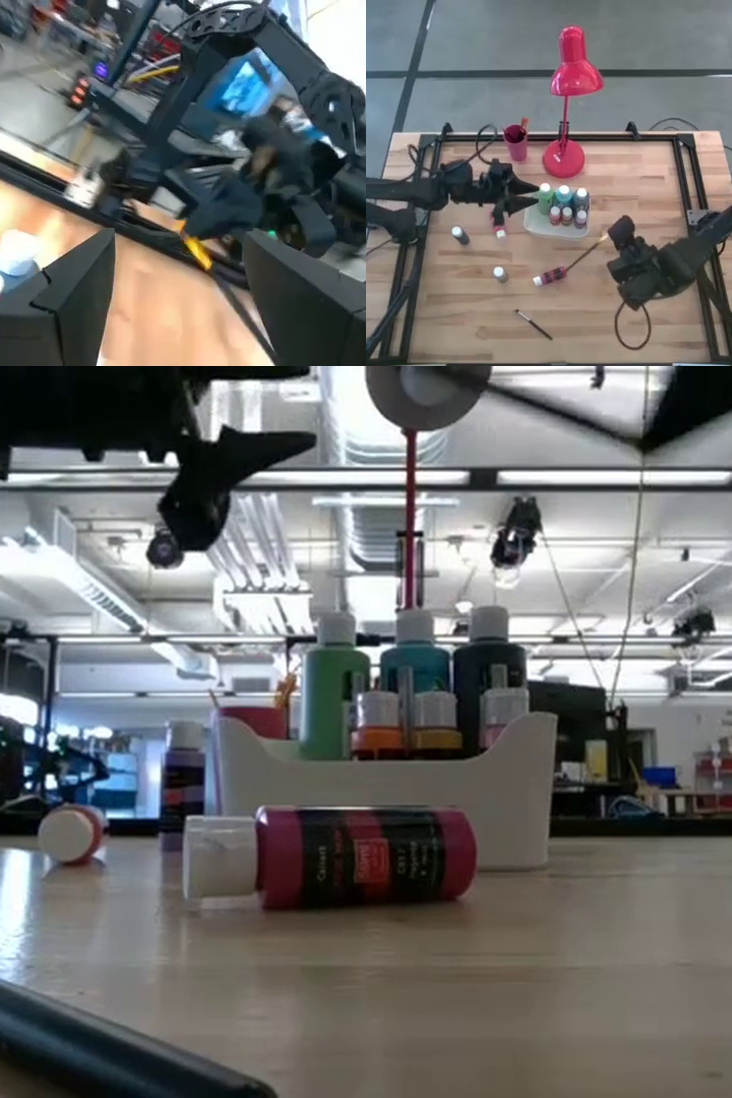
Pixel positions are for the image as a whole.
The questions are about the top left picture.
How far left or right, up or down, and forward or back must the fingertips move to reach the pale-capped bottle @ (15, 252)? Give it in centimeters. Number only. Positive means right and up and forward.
-11.0, -7.4, 11.4
